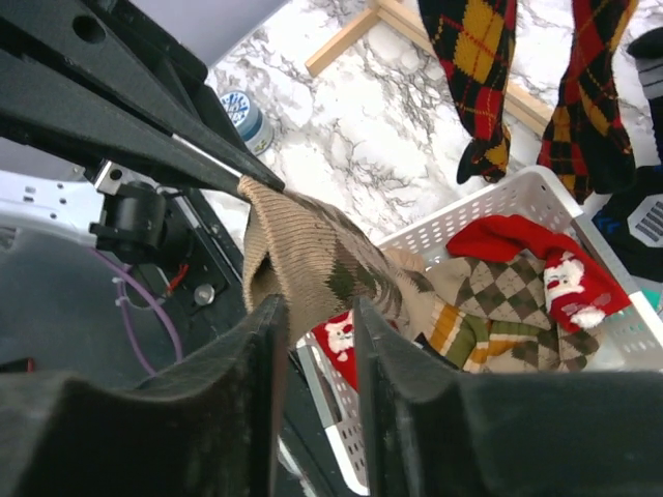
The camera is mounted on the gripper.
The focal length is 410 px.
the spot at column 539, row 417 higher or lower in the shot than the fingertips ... lower
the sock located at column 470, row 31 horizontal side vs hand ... right
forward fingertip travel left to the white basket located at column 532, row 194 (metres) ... 0.235
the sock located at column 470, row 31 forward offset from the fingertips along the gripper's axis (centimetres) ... 13.6
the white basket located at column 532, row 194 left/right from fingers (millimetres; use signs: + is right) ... 214
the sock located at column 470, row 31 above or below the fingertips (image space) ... above
